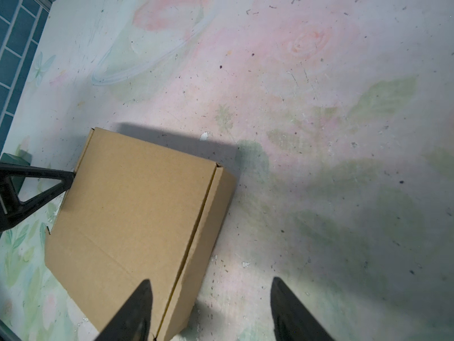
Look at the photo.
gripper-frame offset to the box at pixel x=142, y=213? 2.5 inches to the left, 1.0 inches down, 3.7 inches forward
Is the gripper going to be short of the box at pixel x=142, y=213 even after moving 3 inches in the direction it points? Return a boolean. True
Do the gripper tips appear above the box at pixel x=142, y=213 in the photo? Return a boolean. False
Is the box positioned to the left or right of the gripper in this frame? Left
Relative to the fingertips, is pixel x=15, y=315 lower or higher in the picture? Lower
